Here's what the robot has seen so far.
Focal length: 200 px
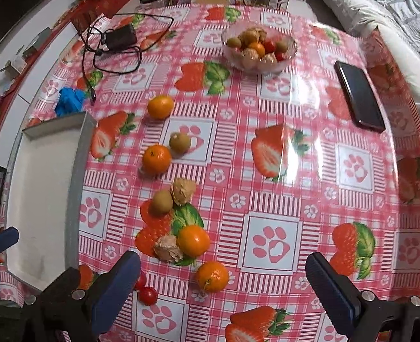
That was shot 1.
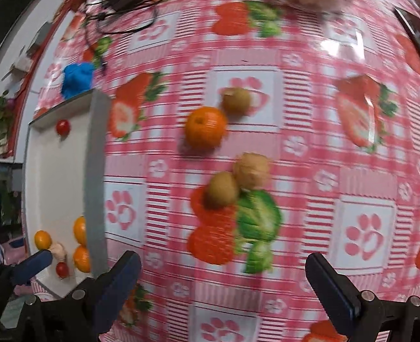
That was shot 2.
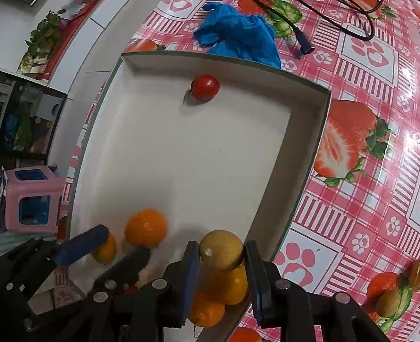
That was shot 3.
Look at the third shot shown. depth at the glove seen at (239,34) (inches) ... 6
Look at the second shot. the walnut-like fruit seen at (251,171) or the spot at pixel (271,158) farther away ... spot at pixel (271,158)
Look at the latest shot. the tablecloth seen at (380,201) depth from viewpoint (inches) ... 5
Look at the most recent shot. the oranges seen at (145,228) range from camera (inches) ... 6
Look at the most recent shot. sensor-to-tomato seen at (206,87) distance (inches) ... 6
